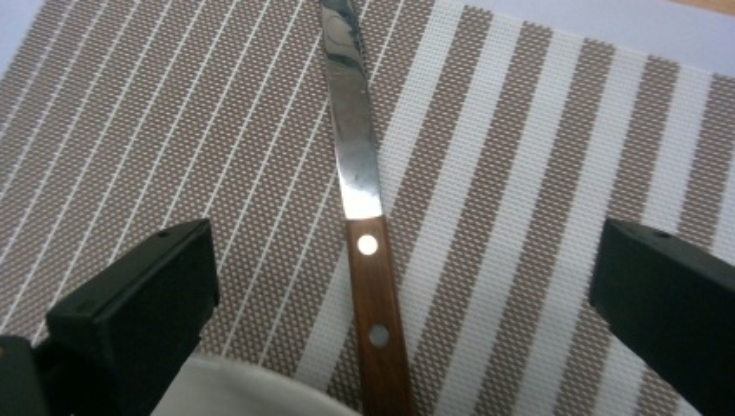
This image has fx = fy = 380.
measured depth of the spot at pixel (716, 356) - 0.061 metres
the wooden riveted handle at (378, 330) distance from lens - 0.115 metres
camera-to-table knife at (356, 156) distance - 0.131 metres
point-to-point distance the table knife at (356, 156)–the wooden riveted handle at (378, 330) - 0.058 metres
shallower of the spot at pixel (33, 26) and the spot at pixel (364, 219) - the spot at pixel (364, 219)
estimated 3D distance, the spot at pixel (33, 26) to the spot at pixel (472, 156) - 0.180 metres
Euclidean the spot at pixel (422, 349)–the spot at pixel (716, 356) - 0.074 metres
